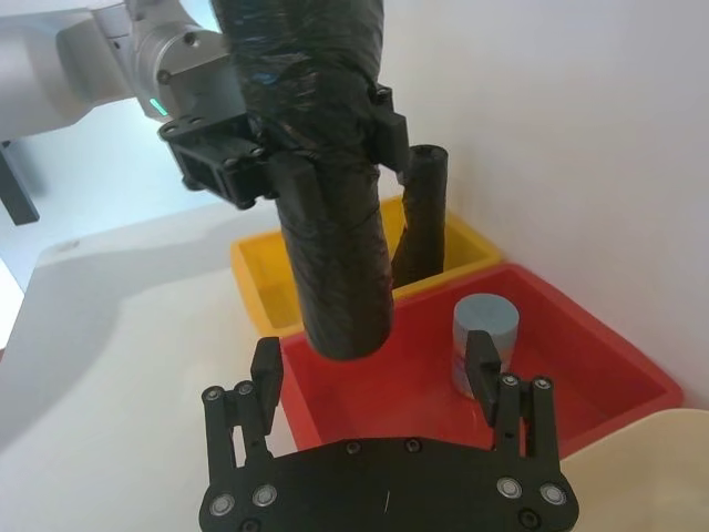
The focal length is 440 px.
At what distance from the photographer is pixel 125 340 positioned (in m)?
0.476

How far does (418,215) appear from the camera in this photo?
0.425 meters

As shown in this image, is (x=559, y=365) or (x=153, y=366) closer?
(x=559, y=365)

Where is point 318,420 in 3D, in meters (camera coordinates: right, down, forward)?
(-0.032, 0.131, 0.367)

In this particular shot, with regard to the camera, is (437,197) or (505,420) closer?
(505,420)

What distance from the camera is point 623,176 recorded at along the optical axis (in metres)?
0.291

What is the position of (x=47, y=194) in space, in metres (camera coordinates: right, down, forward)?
(-0.618, -0.142, 0.861)

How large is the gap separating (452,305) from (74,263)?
1.760ft

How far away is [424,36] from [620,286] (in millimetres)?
315

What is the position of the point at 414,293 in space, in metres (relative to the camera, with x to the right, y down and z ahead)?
(0.052, 0.025, 0.389)

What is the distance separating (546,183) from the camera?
1.174 feet

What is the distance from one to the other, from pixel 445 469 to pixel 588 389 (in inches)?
11.60

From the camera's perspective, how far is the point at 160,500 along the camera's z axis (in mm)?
332

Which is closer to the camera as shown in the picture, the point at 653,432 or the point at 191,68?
the point at 191,68

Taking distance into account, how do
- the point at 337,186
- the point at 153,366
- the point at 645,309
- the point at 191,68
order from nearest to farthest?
the point at 337,186, the point at 191,68, the point at 645,309, the point at 153,366

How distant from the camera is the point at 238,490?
0.102 metres

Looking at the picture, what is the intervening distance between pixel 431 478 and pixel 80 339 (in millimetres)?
502

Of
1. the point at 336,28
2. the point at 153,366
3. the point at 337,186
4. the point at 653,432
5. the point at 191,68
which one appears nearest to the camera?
the point at 336,28

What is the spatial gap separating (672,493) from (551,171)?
240 mm

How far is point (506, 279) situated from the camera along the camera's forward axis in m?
0.408

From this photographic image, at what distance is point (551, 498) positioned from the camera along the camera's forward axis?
0.328 ft

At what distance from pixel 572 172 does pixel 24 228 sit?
1.000 meters

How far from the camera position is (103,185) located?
35.18 inches
